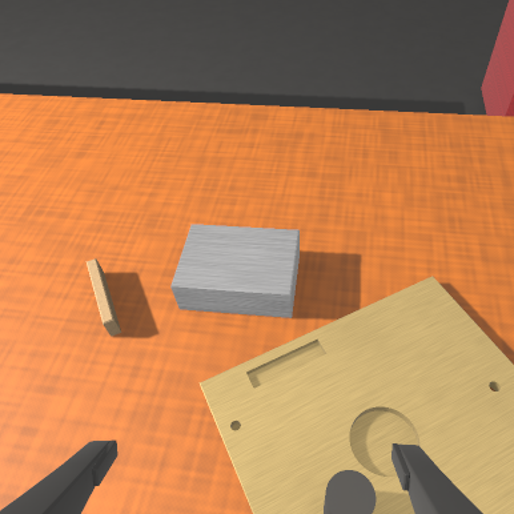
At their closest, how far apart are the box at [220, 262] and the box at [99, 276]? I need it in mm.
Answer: 40
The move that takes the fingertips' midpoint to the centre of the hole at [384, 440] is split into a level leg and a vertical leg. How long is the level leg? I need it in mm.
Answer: 70
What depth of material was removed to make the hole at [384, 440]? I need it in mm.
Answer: 6
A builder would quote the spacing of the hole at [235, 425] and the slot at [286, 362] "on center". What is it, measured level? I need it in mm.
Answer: 47
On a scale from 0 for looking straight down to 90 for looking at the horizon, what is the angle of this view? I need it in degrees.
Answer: 41
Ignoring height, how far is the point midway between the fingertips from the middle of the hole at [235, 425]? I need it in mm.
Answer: 51
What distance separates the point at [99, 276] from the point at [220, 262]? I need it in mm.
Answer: 86
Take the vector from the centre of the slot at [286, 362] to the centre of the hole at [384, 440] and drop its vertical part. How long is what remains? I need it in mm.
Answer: 70
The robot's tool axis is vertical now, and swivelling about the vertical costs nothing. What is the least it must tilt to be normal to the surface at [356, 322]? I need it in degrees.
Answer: 0
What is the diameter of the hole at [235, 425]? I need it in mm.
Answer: 6
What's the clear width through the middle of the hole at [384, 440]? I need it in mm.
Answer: 37
